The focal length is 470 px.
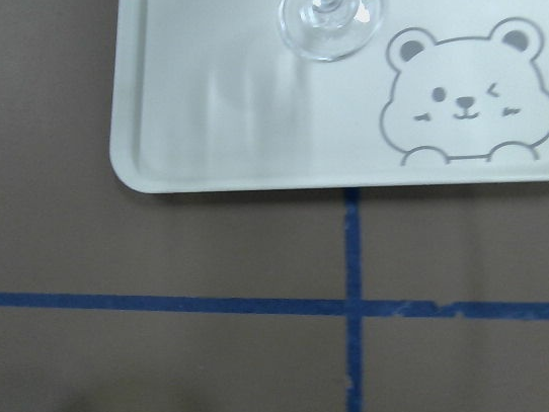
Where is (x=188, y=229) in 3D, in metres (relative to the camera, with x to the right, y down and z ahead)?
(-0.056, 0.015, 0.306)

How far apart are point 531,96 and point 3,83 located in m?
0.36

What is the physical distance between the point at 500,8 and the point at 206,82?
18.9cm

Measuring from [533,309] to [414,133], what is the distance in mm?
118

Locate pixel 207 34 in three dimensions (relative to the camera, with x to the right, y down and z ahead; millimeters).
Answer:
(-46, -116, 315)

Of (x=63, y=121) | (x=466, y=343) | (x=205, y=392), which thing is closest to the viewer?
(x=466, y=343)

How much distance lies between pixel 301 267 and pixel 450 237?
0.293 feet

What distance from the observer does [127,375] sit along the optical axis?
0.30m

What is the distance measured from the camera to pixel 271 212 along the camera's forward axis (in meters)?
0.29

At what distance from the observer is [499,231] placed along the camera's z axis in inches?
10.41

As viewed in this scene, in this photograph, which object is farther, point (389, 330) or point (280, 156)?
point (280, 156)

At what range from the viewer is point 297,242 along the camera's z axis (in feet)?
0.95

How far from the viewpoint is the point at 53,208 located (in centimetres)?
32.8

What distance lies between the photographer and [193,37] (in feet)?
1.04

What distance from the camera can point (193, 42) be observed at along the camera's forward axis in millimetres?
316

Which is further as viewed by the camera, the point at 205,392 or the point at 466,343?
the point at 205,392

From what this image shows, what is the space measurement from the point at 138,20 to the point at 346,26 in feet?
0.48

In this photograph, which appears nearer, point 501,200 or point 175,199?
point 501,200

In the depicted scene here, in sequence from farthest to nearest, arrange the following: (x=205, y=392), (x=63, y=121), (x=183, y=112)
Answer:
(x=63, y=121)
(x=183, y=112)
(x=205, y=392)

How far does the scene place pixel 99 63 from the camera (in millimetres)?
333

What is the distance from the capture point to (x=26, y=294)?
325 millimetres

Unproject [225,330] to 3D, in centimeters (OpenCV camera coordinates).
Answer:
(-3.0, 7.7, 29.3)
